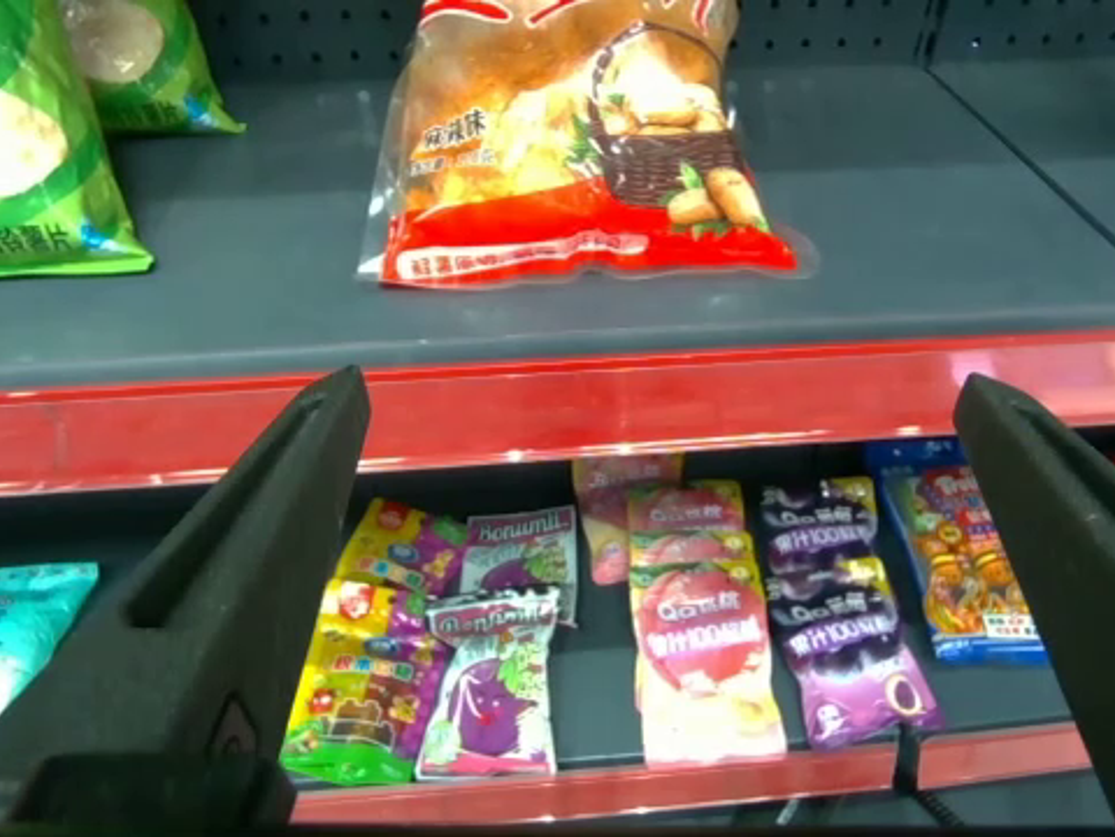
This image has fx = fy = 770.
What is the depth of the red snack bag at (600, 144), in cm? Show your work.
Actual size ≈ 15.1 cm
Endpoints: (386, 144), (735, 144)
Apparent size = 735 - 386 = 349 px
Distance from the camera = focal length * actual size / apparent size = 770 * 15.1 / 349 = 33.3 cm
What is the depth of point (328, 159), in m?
0.419
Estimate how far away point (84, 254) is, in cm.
33.2
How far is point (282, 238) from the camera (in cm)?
35.7
